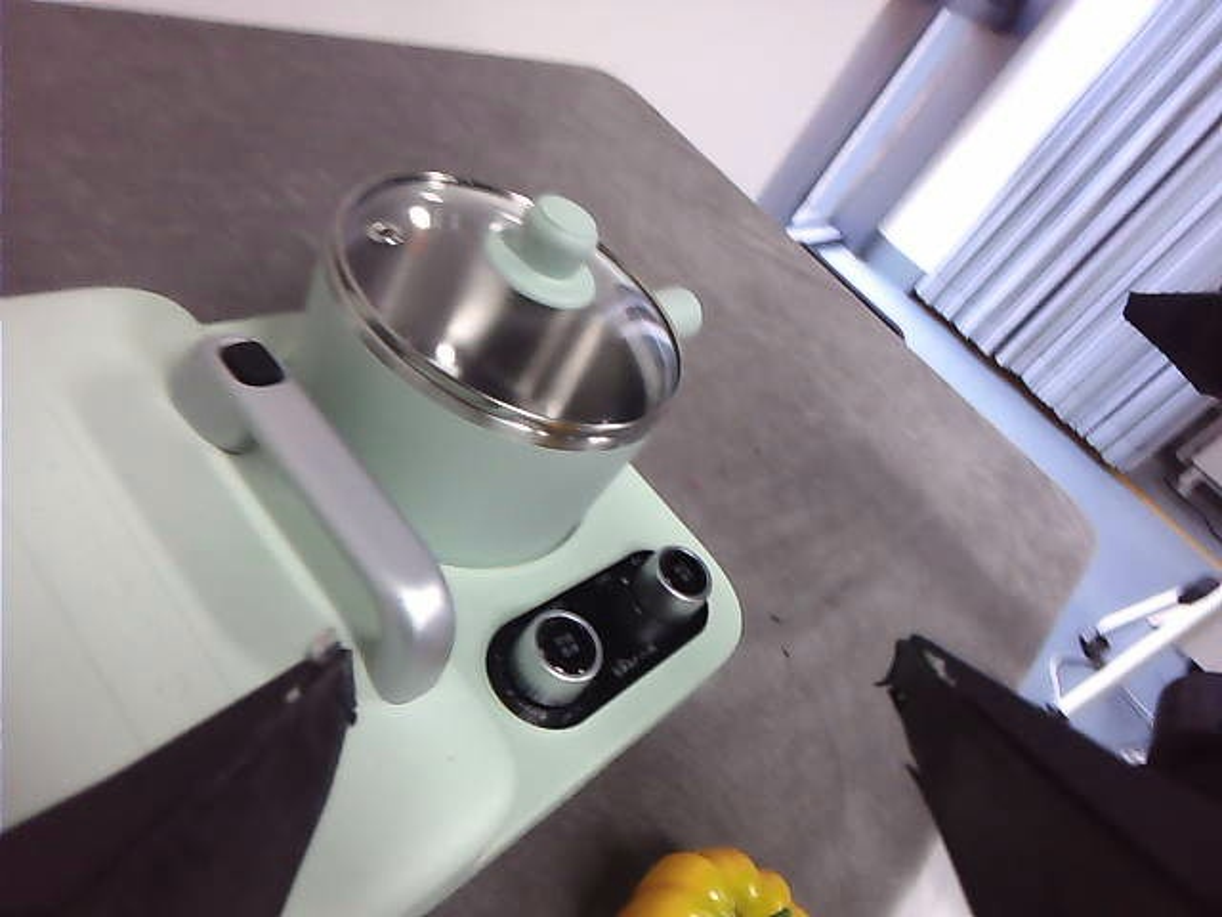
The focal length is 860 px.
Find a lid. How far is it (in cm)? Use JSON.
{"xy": [482, 291], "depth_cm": 33.7}
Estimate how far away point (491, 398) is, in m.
0.306
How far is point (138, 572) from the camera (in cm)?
26.6
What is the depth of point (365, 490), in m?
0.279
